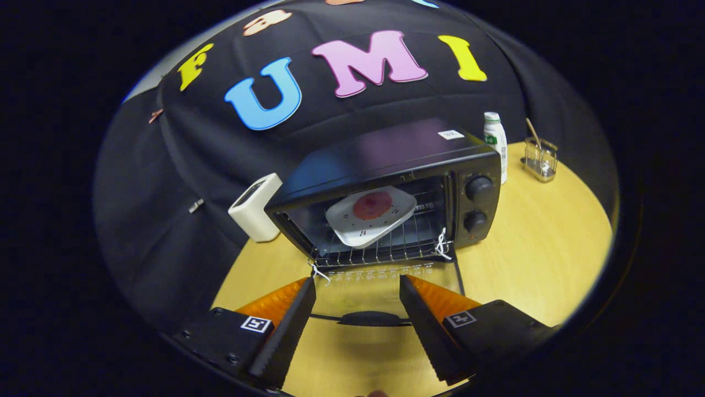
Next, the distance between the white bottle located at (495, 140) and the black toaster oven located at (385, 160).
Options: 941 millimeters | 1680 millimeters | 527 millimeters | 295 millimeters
295 millimeters
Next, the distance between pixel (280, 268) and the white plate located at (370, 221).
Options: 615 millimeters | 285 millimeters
285 millimeters
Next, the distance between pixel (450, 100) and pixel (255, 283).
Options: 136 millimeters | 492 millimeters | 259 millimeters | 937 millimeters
937 millimeters
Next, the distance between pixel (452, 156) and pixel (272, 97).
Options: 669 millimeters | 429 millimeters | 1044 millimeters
669 millimeters
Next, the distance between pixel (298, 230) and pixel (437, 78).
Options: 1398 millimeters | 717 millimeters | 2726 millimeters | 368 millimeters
717 millimeters
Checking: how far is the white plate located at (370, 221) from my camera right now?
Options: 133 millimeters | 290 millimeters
290 millimeters
